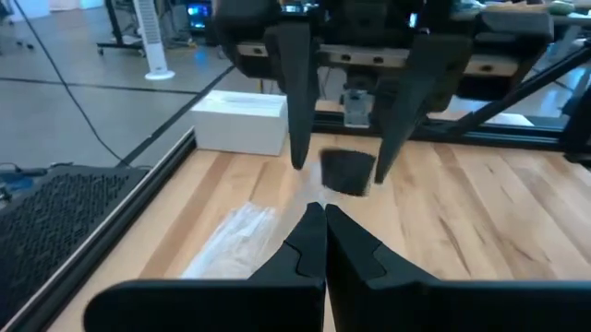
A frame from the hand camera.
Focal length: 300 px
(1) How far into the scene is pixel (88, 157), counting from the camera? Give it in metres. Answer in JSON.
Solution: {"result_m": 1.903}
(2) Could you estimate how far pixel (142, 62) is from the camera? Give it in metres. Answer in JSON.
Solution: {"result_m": 3.716}
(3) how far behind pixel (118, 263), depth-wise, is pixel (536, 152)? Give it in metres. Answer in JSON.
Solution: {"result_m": 0.236}
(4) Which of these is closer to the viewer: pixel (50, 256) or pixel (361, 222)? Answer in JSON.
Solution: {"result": "pixel (361, 222)"}
